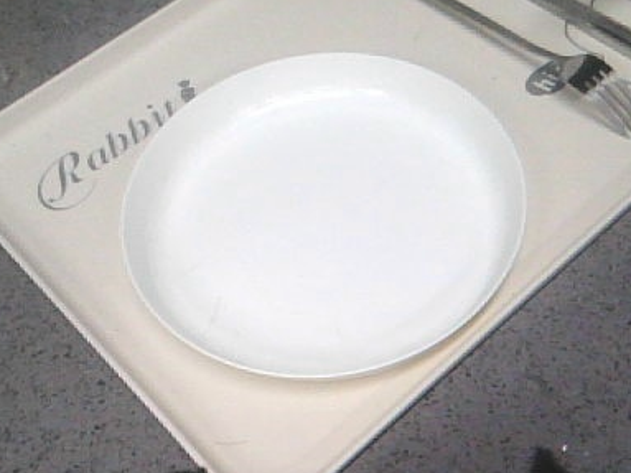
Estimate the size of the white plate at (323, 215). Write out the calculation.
True span: about 18.2 cm
Edge pixels: (124, 215), (523, 215)
Span in pixels = 523 - 124 = 399 px
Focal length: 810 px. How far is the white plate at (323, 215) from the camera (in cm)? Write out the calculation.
Depth = focal length * true span / span in pixels = 810 * 18.2 / 399 = 36.9 cm
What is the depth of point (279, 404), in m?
0.34
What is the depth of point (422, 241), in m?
0.37
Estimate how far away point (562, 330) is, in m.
0.35
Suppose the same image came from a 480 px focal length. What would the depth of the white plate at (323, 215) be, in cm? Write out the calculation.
Depth = focal length * true span / span in pixels = 480 * 18.2 / 399 = 21.9 cm
